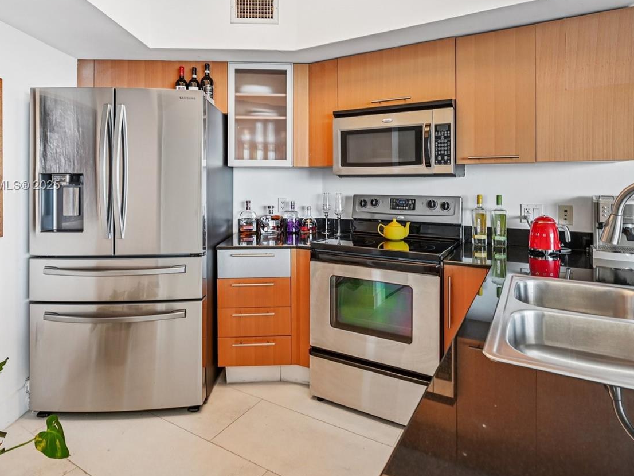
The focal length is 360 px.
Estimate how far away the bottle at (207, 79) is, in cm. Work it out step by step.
Edges: (208, 62), (209, 98)
True span ≈ 22.7 cm
Apparent span = √((209 - 208)² + (98 - 62)²) = 36 px
Depth = focal length · true span / apparent span = 360 · 22.7 / 36 = 227.0 cm
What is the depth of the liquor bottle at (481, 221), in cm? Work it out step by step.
Edges: (480, 193), (480, 246)
True span ≈ 32.3 cm
Apparent span = 246 - 193 = 53 px
Depth = focal length · true span / apparent span = 360 · 32.3 / 53 = 219.4 cm
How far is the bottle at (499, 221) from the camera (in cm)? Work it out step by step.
Edges: (499, 194), (498, 246)
True span ≈ 31.5 cm
Apparent span = √((499 - 498)² + (246 - 194)²) = 52 px
Depth = focal length · true span / apparent span = 360 · 31.5 / 52 = 218.1 cm
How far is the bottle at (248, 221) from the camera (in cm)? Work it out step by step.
Edges: (247, 200), (247, 238)
True span ≈ 29.5 cm
Apparent span = 238 - 200 = 38 px
Depth = focal length · true span / apparent span = 360 · 29.5 / 38 = 279.5 cm
